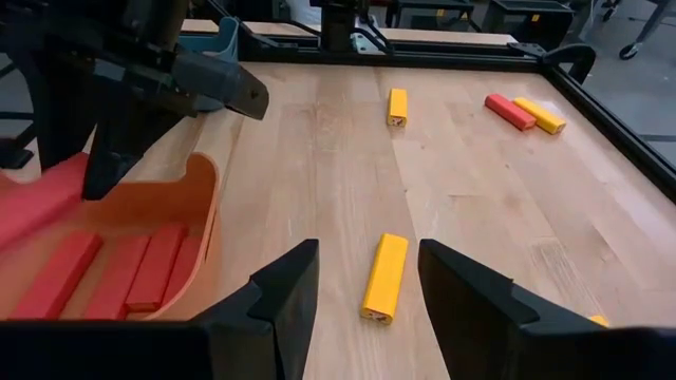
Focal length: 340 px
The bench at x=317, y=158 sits 39.9 cm from the camera.
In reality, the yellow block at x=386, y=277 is 2.5 cm wide.
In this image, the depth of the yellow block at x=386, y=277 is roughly 27.1 cm.
